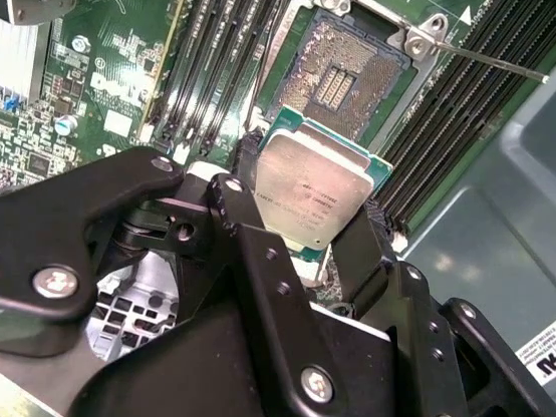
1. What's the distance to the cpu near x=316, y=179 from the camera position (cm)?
14.6 centimeters.
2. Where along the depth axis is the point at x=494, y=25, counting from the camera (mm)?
It's roughly 184 millimeters from the lens.
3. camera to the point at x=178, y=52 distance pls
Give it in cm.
19.0 centimeters, roughly.
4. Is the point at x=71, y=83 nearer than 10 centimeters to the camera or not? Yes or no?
no
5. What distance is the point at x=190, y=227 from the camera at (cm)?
It's about 10.8 centimeters away.
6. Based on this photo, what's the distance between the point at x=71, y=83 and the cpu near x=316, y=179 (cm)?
roughly 14.3 centimeters
